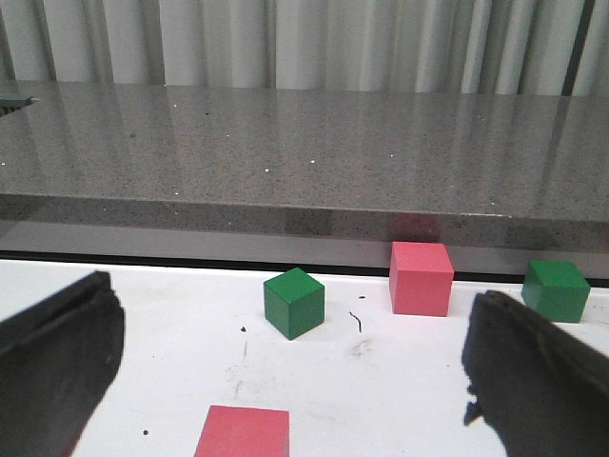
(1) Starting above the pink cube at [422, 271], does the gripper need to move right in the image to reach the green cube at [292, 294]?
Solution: no
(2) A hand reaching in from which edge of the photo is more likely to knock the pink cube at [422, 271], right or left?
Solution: right
